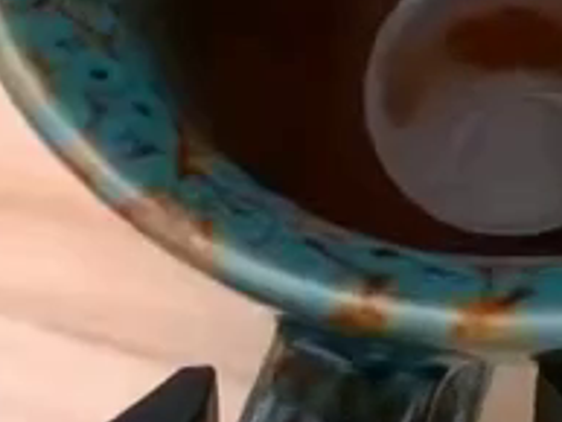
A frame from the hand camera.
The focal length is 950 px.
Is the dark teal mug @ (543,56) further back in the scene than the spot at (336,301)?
Yes
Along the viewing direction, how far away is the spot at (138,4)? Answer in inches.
4.1 in, roughly.
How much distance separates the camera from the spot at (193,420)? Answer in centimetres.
I'd estimate 8.9 cm.
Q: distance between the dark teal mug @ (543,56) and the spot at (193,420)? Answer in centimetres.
They're about 9.0 cm apart.
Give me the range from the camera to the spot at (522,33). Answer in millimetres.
The spot at (522,33) sits about 151 mm away.
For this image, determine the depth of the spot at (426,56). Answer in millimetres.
154 mm or so.
